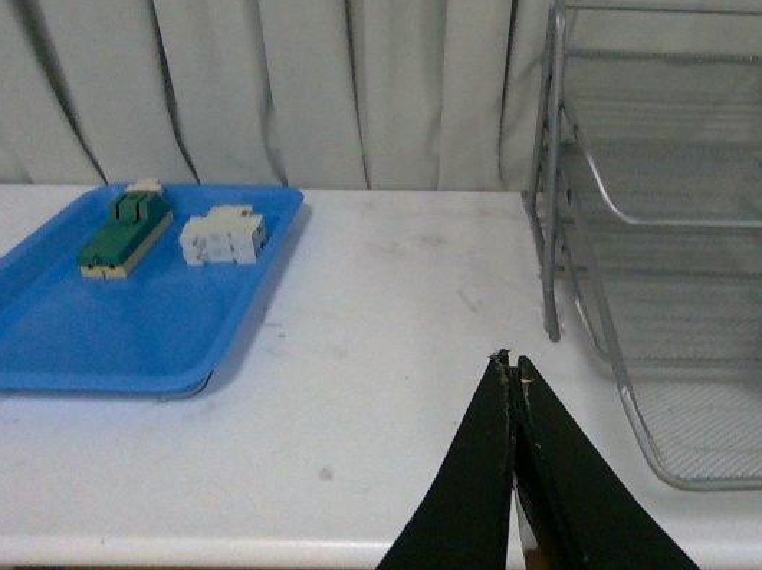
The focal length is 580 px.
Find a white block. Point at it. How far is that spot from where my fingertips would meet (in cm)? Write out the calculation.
Where the fingertips would meet: at (500, 355), depth ≈ 10.2 cm
White block: at (220, 234), depth ≈ 59.3 cm
Ahead = object depth − fingertip depth = 59.3 − 10.2 = 49.1 cm
Right of the fingertips ≈ -24.6 cm
Down from the fingertips ≈ -2.1 cm
Total distance = √(ahead² + right² + down²) = √(49.1² + (-24.6)² + (-2.1)²) = 55.0 cm
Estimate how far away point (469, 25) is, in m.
0.60
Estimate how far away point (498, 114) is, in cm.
66.5
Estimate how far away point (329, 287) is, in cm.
57.1
